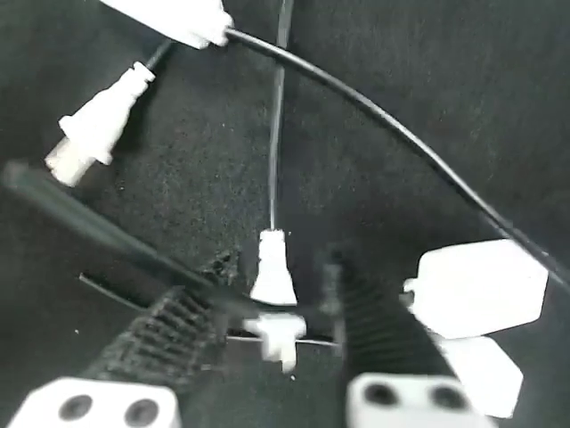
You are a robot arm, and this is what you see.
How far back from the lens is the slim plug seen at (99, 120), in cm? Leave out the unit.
15.4
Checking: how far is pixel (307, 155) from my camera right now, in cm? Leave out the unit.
16.3
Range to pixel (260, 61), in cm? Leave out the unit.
15.6
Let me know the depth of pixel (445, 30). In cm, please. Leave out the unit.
15.1
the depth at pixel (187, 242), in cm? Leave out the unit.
17.4
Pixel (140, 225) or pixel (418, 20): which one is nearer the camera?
pixel (418, 20)
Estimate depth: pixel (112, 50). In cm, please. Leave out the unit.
15.7
